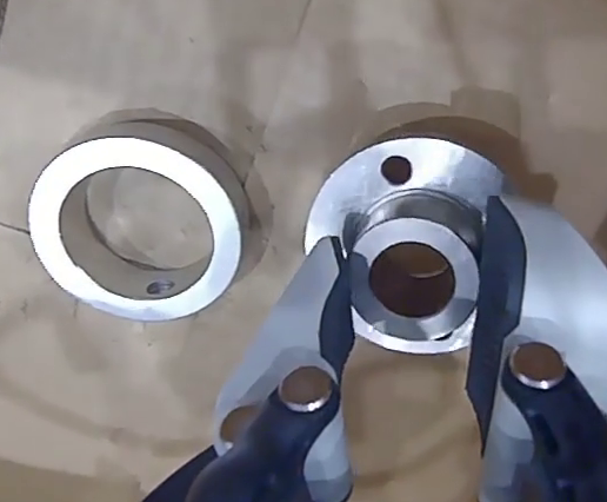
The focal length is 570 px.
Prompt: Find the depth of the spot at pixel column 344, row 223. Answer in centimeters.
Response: approximately 13.5 centimeters

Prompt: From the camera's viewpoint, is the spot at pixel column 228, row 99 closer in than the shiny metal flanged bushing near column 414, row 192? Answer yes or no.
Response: no

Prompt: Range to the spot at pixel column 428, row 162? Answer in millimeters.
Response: approximately 125 millimeters

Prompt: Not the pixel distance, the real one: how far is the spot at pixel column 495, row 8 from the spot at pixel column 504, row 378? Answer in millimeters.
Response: approximately 99 millimeters

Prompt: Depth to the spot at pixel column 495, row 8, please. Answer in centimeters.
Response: approximately 13.4 centimeters

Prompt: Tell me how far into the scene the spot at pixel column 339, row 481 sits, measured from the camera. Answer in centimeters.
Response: approximately 9.1 centimeters

